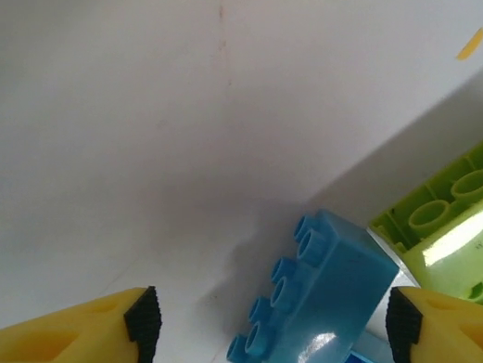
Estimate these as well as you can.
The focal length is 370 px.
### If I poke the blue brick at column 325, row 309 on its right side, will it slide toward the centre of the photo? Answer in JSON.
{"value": "yes"}

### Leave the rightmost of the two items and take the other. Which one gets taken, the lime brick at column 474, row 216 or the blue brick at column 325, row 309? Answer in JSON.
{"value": "the blue brick"}

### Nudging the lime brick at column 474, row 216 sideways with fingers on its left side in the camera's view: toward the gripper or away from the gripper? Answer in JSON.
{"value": "away from the gripper"}

